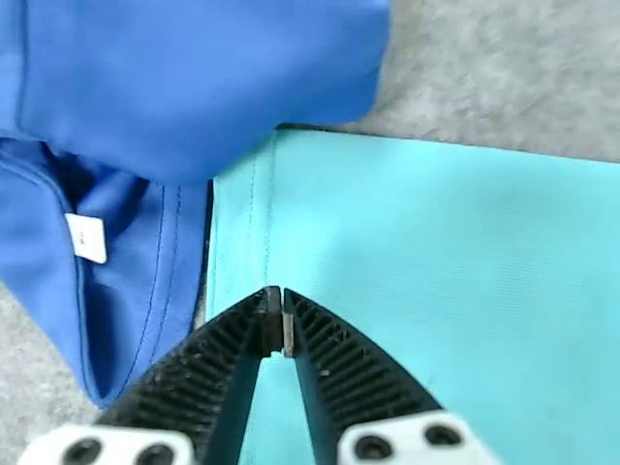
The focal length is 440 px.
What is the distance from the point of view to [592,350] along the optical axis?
0.17m

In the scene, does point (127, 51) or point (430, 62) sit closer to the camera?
point (127, 51)

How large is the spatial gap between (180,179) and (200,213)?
0.03 meters

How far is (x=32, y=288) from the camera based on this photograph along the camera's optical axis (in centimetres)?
15.1

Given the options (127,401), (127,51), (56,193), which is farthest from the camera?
(56,193)

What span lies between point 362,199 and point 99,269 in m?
0.10

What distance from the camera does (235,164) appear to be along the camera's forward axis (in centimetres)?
15.9

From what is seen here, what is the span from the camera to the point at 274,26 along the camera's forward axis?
10.2 centimetres

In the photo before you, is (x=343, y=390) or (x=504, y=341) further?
(x=504, y=341)

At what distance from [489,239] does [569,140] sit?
50 mm

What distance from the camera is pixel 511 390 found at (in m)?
0.17

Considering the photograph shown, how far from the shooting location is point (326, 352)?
99 millimetres

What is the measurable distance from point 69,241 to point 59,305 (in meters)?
0.02

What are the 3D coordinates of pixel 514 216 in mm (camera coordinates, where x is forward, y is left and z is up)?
(164, -81, 4)

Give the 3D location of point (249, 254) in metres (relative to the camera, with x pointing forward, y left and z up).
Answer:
(0.162, 0.018, -0.010)

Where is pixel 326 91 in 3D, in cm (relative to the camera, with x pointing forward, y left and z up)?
(11.8, -0.8, 3.6)

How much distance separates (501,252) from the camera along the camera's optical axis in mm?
162

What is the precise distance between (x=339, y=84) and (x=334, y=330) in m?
0.06

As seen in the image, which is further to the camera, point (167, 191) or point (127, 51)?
point (167, 191)

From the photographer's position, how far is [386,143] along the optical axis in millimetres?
164

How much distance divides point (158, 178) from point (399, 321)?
10.0 centimetres

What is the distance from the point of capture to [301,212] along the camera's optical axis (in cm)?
16.4

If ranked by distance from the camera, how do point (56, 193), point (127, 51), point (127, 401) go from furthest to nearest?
point (56, 193), point (127, 51), point (127, 401)
